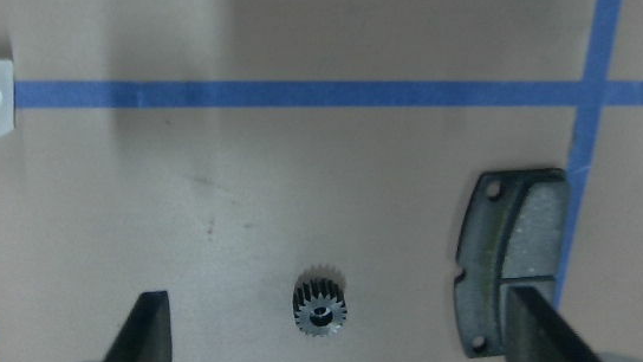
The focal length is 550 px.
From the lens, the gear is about 9 in away.
